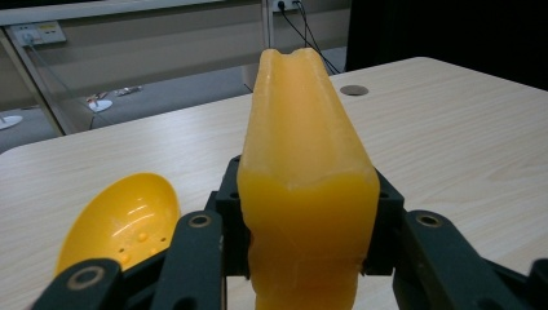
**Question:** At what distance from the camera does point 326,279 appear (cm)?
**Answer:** 7.3 centimetres.

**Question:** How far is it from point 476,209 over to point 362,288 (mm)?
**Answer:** 147 millimetres.

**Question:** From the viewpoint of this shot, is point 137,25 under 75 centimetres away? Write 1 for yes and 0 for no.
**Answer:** 0

